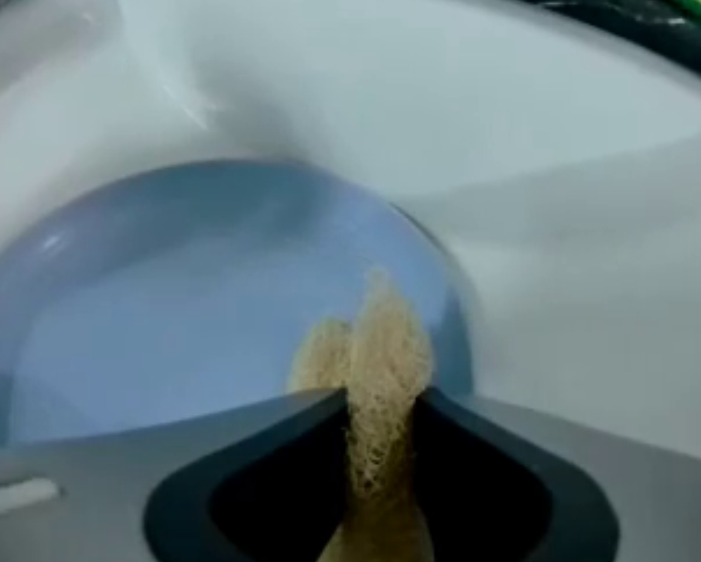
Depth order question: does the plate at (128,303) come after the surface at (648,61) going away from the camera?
yes
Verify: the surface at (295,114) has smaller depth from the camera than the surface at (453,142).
no
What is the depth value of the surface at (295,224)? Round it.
0.21 meters
